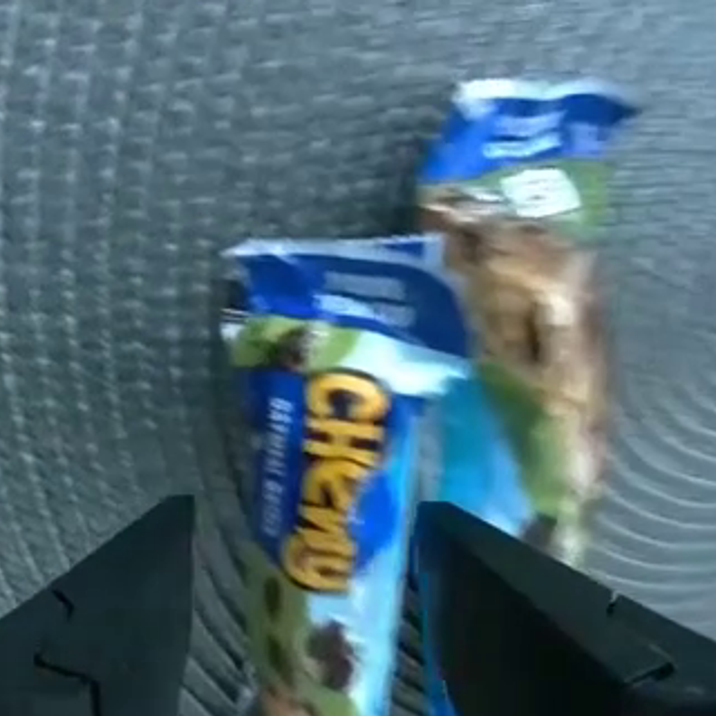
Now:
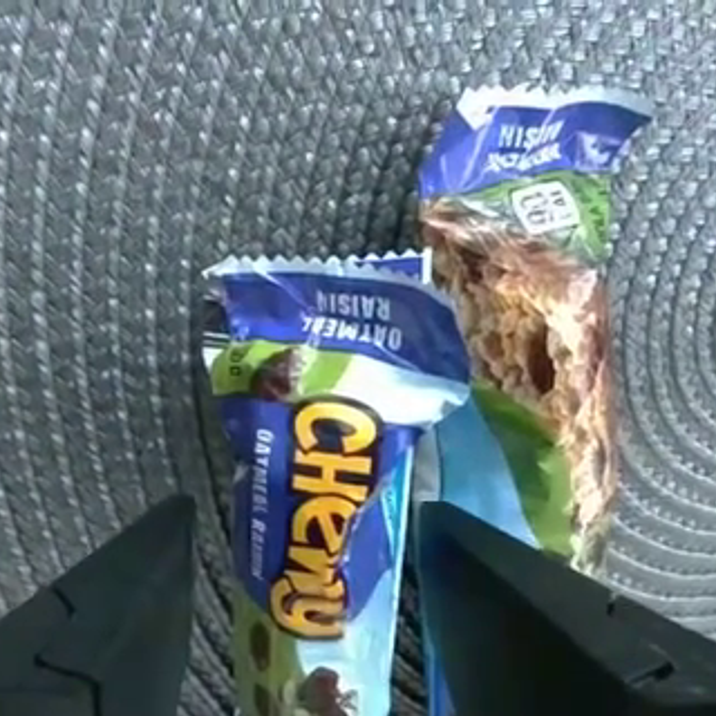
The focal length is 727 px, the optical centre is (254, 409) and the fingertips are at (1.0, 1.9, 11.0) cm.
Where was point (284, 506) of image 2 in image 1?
[297, 468]
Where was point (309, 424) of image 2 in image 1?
[322, 393]
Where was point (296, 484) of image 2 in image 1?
[309, 448]
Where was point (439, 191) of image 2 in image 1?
[442, 177]
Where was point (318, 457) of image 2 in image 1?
[331, 424]
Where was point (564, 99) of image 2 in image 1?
[559, 91]
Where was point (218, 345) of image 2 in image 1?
[236, 321]
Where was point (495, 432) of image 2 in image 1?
[494, 404]
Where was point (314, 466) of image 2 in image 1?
[326, 432]
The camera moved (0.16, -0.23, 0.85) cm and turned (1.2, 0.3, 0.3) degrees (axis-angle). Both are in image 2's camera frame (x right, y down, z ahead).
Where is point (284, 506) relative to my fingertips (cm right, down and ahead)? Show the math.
In image 1: (297, 468)
Lens distortion: small
With the camera's turn undone = (297, 468) rotated by (-1.2, -0.3, -0.3) degrees = (294, 483)
Disparity in y = 483 - 506 = -23 px
Pixels from centre = 483 - 409 = 74 px
Depth = (focal length * move down - pixels from centre * move ahead) / disparity = (727 * (-0.23) - 74 * 0.85) / (-23) = (-167.21 - 62.9) / (-23) = -230.11 / (-23) = 10.0 cm
Right of the camera = (x - centre x) * depth / focal length = (284 - 254) * 10.0 / 727 = 0.4 cm
Down from the camera = (y - centre y) * depth / focal length = (506 - 409) * 10.0 / 727 = 1.3 cm
From the fingertips = (right, down, depth) - fingertips = (0.4, 1.3, 10.0) - (1.0, 1.9, 11.0) = (-0.6, -0.6, -1.0) cm
Would closing now pinch that exact spot? yes
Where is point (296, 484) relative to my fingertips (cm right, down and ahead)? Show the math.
In image 1: (309, 448)
Lens distortion: small
With the camera's turn undone = (309, 448) rotated by (-1.2, -0.3, -0.3) degrees = (305, 463)
Disparity in y = 463 - 484 = -21 px
Pixels from centre = 463 - 409 = 54 px
Depth = (focal length * move down - pixels from centre * move ahead) / disparity = (727 * (-0.23) - 54 * 0.85) / (-21) = (-167.21 - 45.9) / (-21) = -213.11 / (-21) = 10.1 cm
Right of the camera = (x - centre x) * depth / focal length = (296 - 254) * 10.1 / 727 = 0.6 cm
Down from the camera = (y - centre y) * depth / focal length = (484 - 409) * 10.1 / 727 = 1.0 cm
From the fingertips = (right, down, depth) - fingertips = (0.6, 1.0, 10.1) - (1.0, 1.9, 11.0) = (-0.4, -0.9, -0.9) cm
Would closing now pinch that exact spot? maybe
